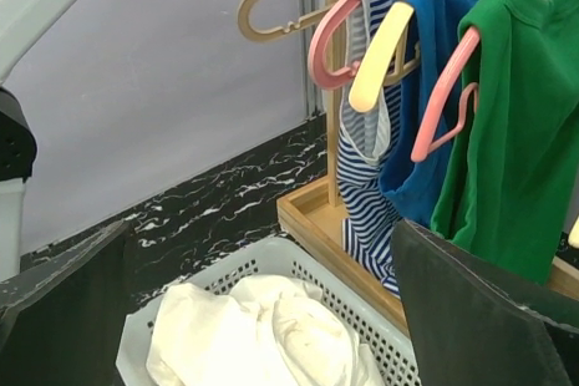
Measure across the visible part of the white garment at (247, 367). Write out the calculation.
Physical size ≈ 26.7 cm
Edge pixels: (147, 367), (376, 367)
Size in pixels = 376 - 147 = 229 px
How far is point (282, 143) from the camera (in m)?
1.042
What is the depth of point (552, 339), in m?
0.065
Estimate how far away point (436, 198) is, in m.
0.472
